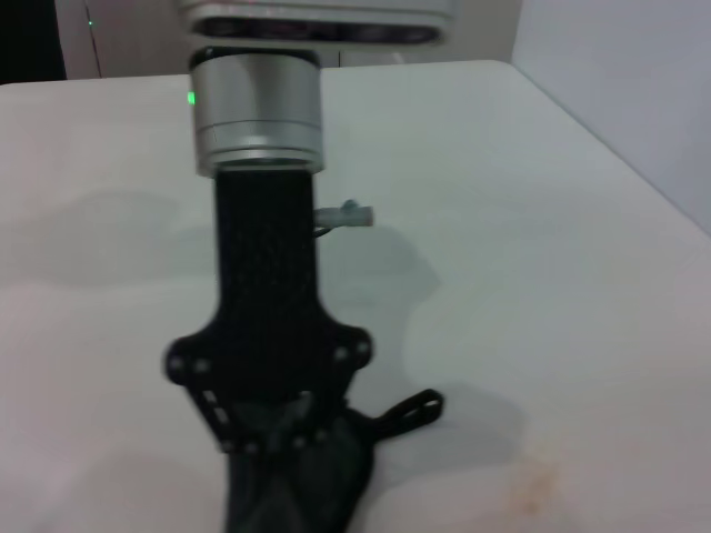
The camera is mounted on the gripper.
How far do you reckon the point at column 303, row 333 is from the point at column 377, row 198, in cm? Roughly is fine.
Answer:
Looks like 29 cm.
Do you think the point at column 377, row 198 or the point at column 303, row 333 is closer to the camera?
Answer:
I'd say the point at column 303, row 333.
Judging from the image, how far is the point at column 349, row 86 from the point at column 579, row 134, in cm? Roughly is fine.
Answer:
Just about 25 cm.
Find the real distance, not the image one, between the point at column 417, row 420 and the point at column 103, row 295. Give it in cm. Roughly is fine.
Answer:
Close to 22 cm.
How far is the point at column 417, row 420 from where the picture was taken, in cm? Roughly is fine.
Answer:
It's 39 cm away.
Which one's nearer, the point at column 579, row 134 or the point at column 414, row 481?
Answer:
That's the point at column 414, row 481.
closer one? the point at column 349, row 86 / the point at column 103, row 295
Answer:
The point at column 103, row 295 is closer.
